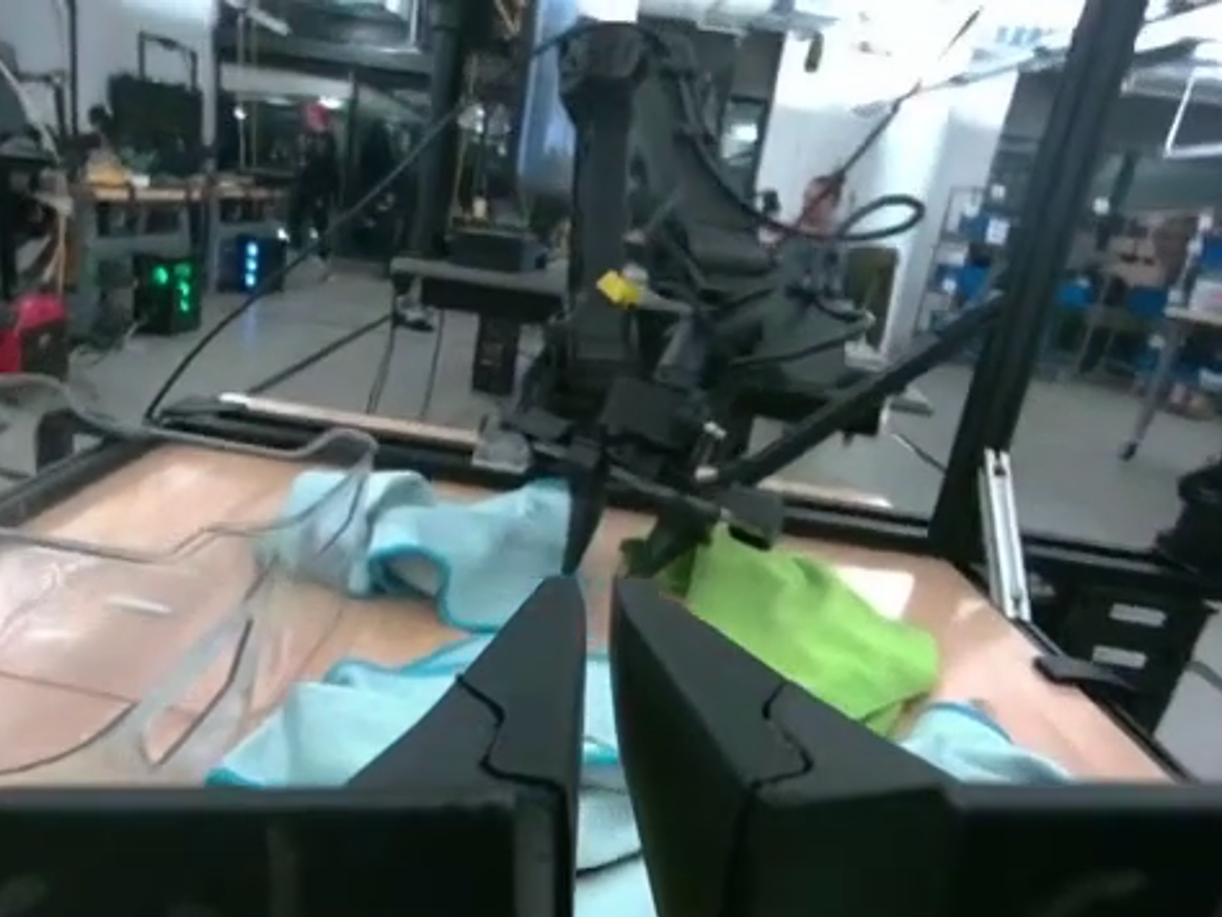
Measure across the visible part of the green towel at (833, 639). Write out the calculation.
True size ≈ 16.1 cm
Edges: (699, 547), (916, 696)
Size in the image = sqrt((916 - 699)^2 + (696 - 547)^2) = 263 px
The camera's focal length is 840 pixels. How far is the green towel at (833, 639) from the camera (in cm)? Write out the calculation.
Depth = focal length * true size / size in the image = 840 * 16.1 / 263 = 51.4 cm
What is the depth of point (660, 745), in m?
0.081
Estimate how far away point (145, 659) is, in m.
0.438
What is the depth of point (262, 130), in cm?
483.2
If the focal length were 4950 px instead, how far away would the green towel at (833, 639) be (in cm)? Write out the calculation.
Depth = focal length * true size / size in the image = 4950 * 16.1 / 263 = 303.0 cm
